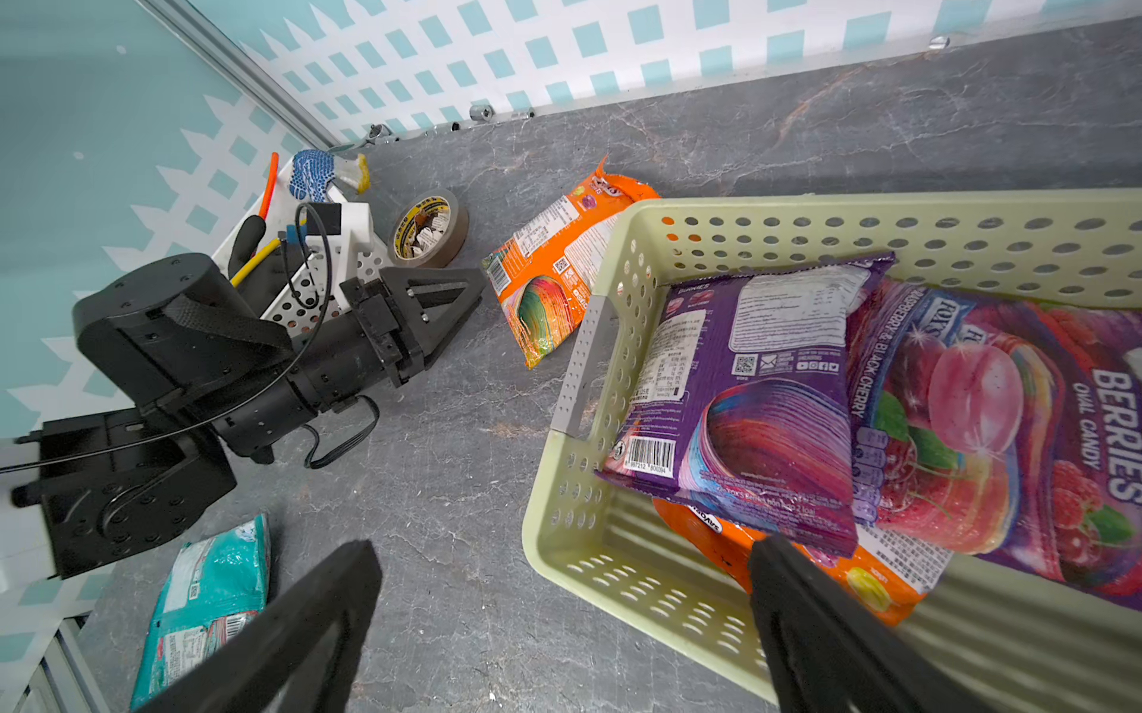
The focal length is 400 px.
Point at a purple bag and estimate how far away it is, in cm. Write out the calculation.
Location: (735, 437)
Edges: (724, 517), (803, 268)
Apparent size = sqrt((803 - 724)^2 + (517 - 268)^2) = 261 px
Physical size ≈ 13.4 cm
Distance = focal length * physical size / apparent size = 400 * 13.4 / 261 = 20.5 cm
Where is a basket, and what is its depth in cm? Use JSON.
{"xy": [1037, 644], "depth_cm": 17.6}
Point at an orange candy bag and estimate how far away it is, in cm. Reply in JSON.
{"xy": [890, 575], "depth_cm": 18.5}
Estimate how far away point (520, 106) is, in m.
0.524
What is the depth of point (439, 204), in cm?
47.3
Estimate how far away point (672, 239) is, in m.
0.270
